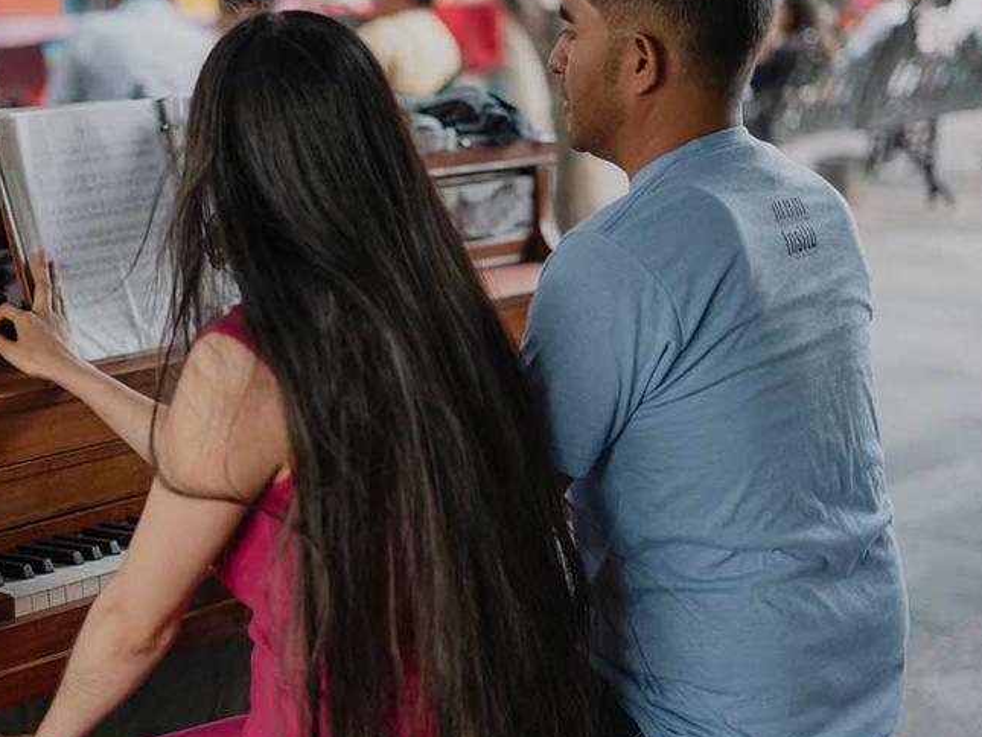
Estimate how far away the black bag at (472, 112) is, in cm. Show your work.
Edges: (410, 102), (534, 136)
True size ≈ 22.3 cm
Size in the image = √((534 − 410)² + (136 − 102)²) = 129 px
Focal length ≈ 2010 px
Depth = focal length × true size / size in the image = 2010 × 22.3 / 129 = 347.5 cm
